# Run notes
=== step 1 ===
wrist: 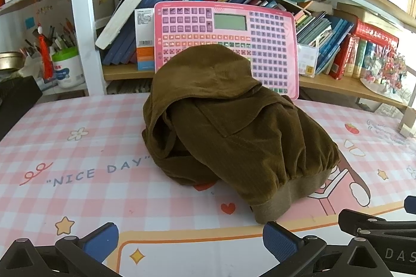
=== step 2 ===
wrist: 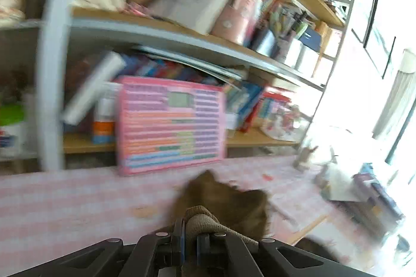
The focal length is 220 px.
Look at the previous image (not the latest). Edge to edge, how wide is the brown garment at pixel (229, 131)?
Looks like 0.149 m.

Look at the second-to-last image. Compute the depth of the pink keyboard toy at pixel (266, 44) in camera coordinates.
Approximately 0.397 m.

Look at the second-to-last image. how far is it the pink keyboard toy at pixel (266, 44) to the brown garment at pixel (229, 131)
Roughly 0.309 m in a straight line.

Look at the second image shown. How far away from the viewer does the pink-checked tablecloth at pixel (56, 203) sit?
Roughly 0.316 m.

